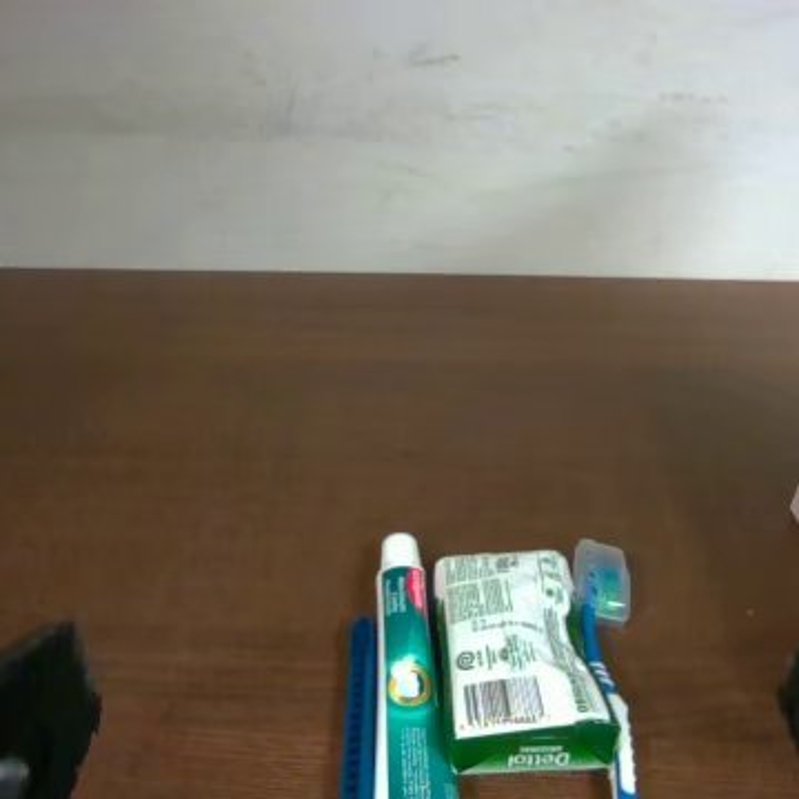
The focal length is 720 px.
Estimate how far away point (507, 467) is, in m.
0.40
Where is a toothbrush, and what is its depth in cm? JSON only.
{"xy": [600, 562], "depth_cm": 32.0}
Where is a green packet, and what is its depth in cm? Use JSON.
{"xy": [529, 722], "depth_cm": 23.4}
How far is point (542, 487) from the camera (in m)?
0.39
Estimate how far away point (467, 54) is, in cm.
53.0
